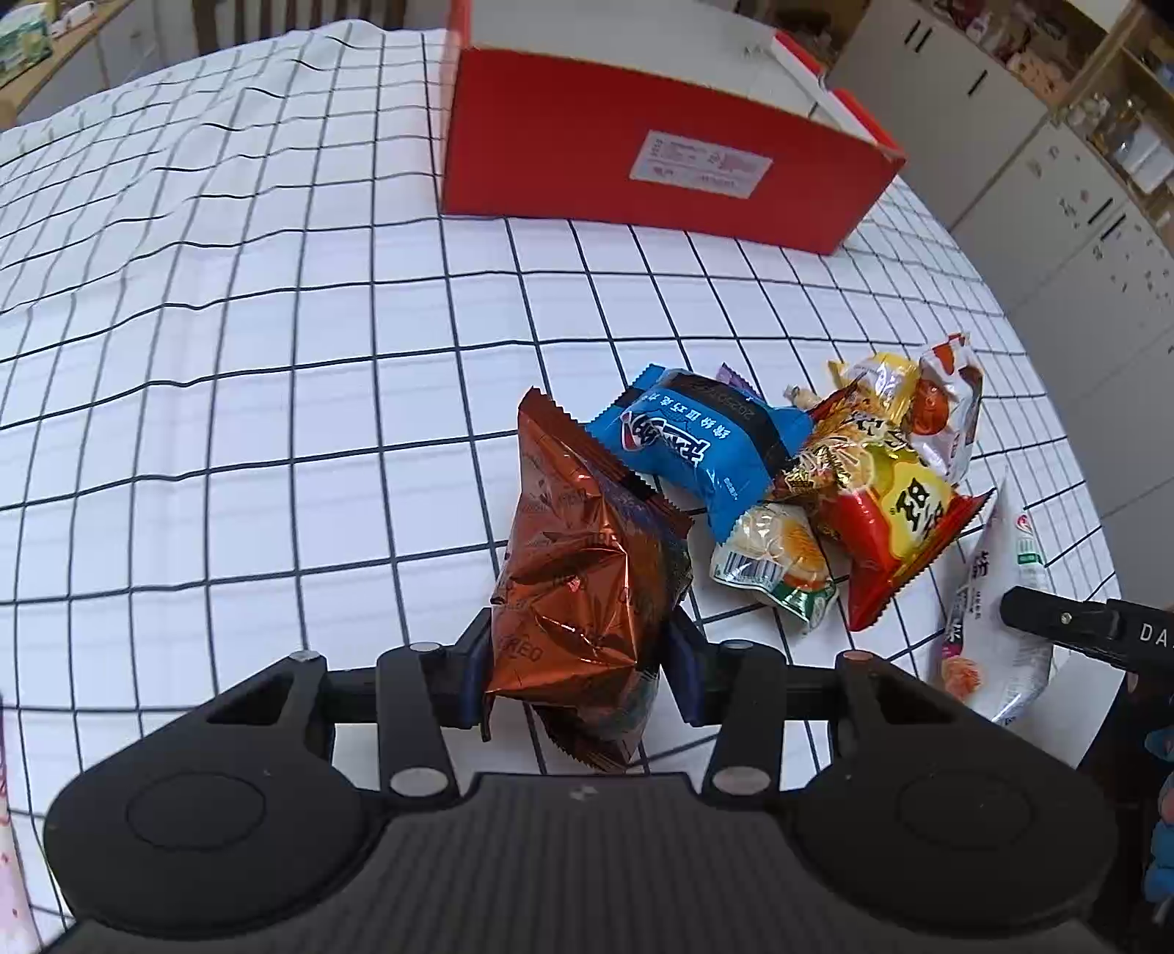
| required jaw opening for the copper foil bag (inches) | 1.8 |
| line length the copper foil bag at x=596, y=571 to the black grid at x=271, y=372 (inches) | 6.9 |
